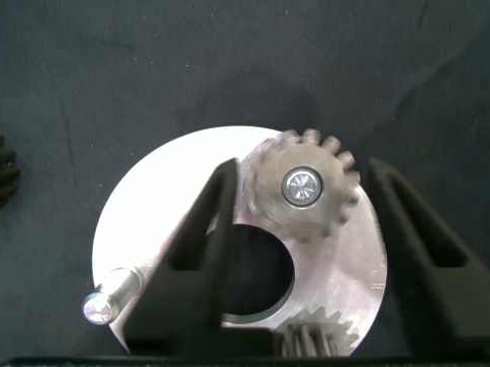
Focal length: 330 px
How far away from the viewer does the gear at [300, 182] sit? About 11.4 cm
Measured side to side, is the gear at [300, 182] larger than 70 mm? No
